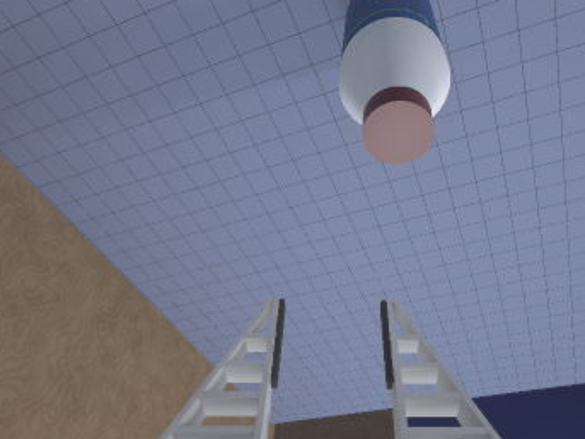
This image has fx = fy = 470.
Question: Which way to the bottle at 393,65 from the tool tip, left or right?
Answer: Right for the bottle at 393,65.

Question: How far must you still advance to be level with the bottle at 393,65? Answer in cm.
Answer: That'd be 10 cm.

Question: Operator check: the surface at 40,359 left or right of TCP?
Answer: I'm going with left.

Question: Is the surface at 40,359 beyond where the jaws end up after a 20 cm advance along their pointing direction?
Answer: No

Question: How far is the surface at 457,9 in front of your fingers, counting only the direction they point? Answer in cm.
Answer: Roughly 22 cm ahead of the tips.

Question: What lateral correction lines the TCP up with the surface at 77,65? Answer in cm.
Answer: Approximately 19 cm to the left.

Question: pointing line of jaws within 3 cm of the surface at 457,9
Answer: No

Question: What is the forward (approach-axis) distance from the jaw tips to the surface at 77,65? Answer in cm.
Answer: Approx. 23 cm.

